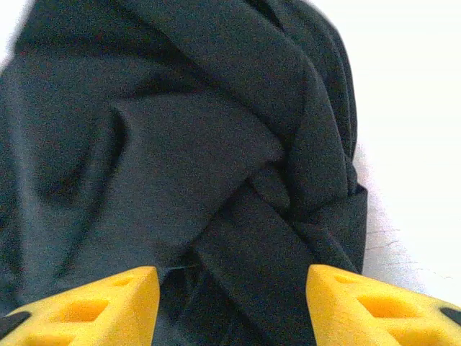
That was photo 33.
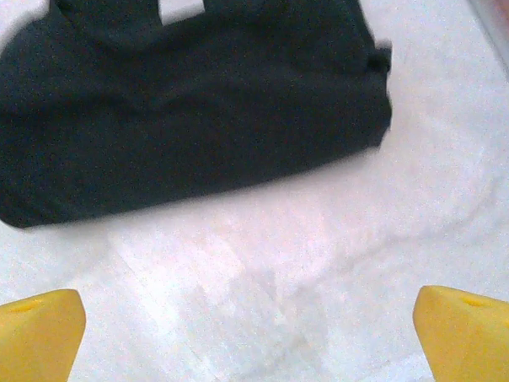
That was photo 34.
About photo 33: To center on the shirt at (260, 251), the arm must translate right.
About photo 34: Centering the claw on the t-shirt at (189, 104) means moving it 32 millimeters to the left and 29 millimeters up.
